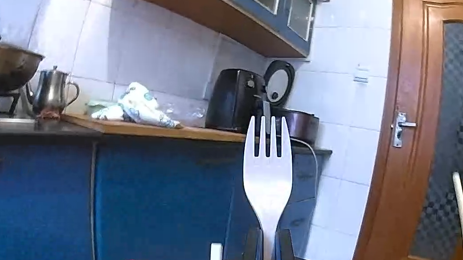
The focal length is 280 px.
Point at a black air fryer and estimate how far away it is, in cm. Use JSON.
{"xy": [238, 92], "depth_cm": 111.2}
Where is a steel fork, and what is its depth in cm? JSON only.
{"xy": [266, 174], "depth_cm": 14.2}
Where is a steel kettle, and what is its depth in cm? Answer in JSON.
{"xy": [50, 96], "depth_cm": 63.7}
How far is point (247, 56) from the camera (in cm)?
154.2
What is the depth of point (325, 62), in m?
1.521
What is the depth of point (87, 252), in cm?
47.7
